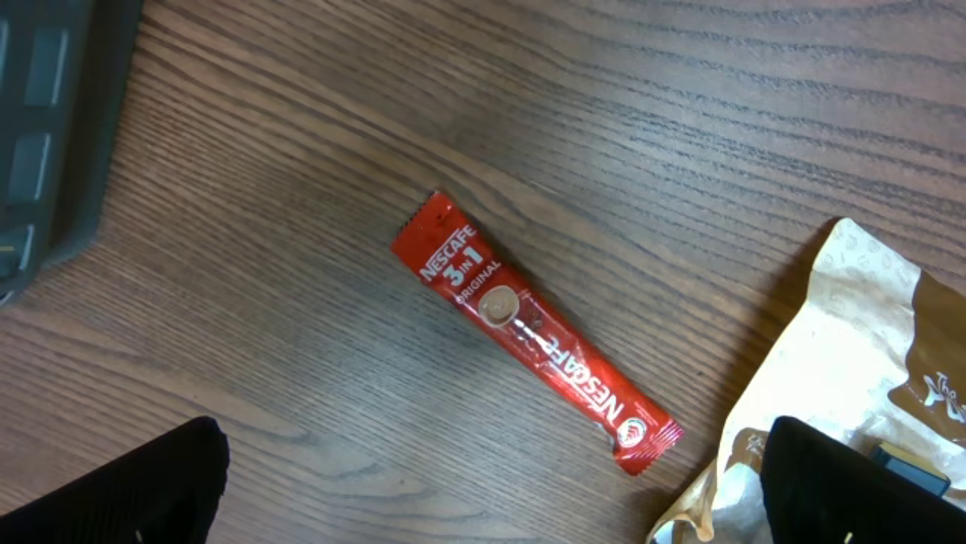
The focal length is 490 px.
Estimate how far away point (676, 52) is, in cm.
18.7
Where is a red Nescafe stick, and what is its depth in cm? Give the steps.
Position in the image: (538, 346)
Endpoints: (412, 216), (657, 458)
Size in pixels = √((657 − 412)² + (458 − 216)²) = 344 px
Real size ≈ 15.6 cm
Depth = focal length × real size ÷ size in pixels = 490 × 15.6 ÷ 344 = 22.2 cm
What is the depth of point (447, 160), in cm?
20.6
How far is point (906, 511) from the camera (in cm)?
6.3
